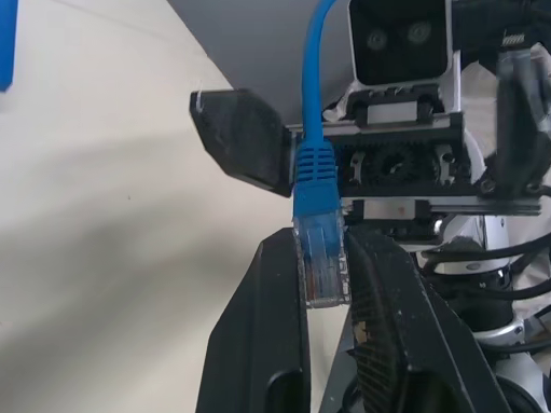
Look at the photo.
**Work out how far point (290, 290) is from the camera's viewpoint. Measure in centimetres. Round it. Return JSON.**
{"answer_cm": 7}

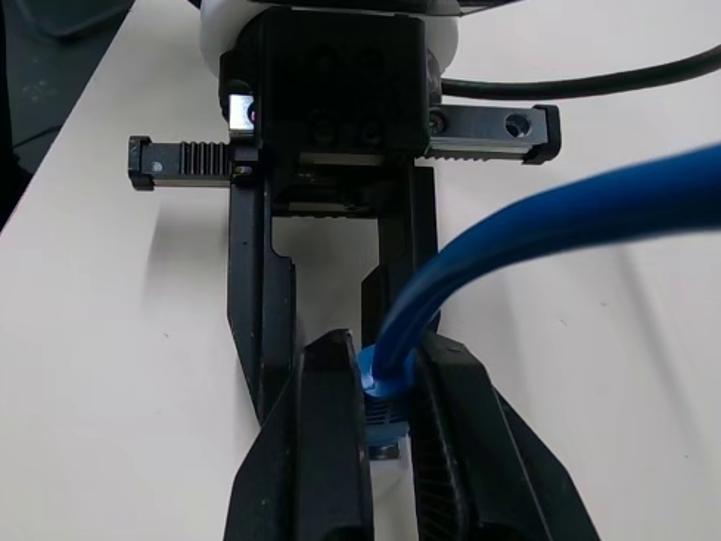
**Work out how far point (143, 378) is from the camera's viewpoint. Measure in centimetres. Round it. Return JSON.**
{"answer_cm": 16}

